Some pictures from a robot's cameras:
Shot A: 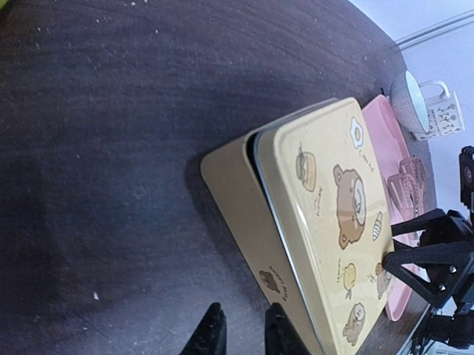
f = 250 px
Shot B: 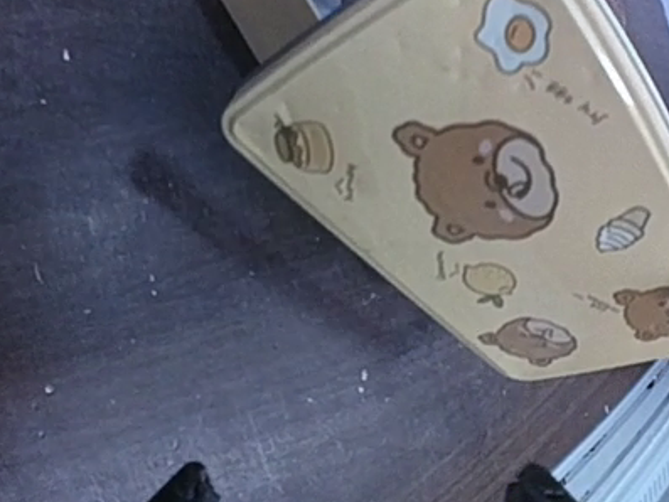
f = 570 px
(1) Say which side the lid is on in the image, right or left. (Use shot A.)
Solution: right
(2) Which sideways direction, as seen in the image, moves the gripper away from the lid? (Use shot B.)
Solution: left
